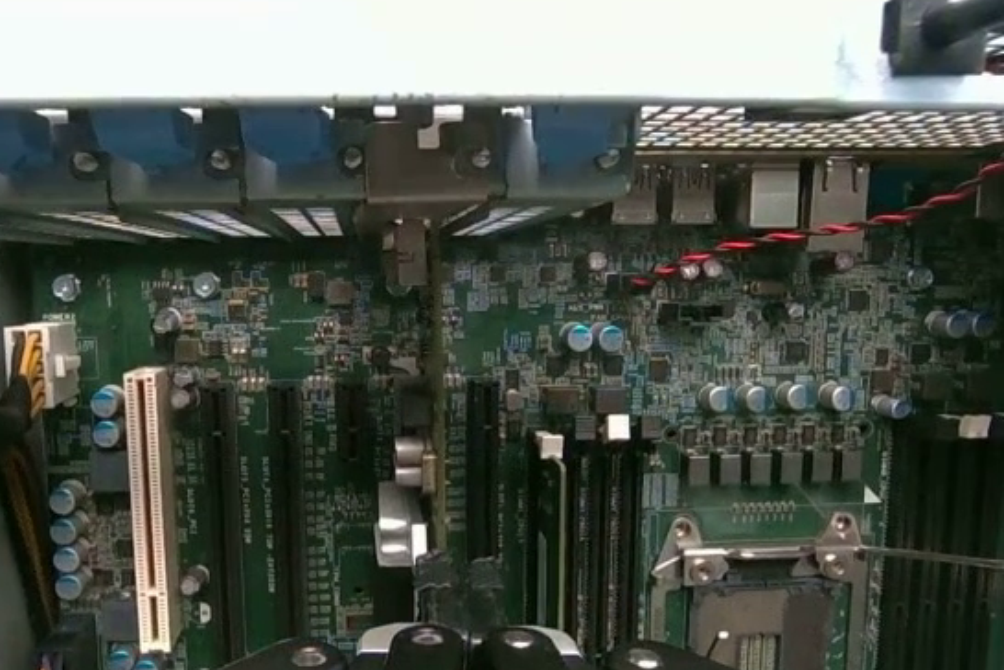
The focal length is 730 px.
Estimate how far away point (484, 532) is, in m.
0.230
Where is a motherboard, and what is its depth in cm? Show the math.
Pixel: (609, 451)
Edge pixels: (46, 452), (894, 462)
Span in pixels = sqrt((894 - 46)**2 + (462 - 452)**2) = 848 px
Real span ~ 27.5 cm
Depth = focal length * real span / span in pixels = 730 * 27.5 / 848 = 23.7 cm
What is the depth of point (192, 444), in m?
0.224
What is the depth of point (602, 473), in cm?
22.9
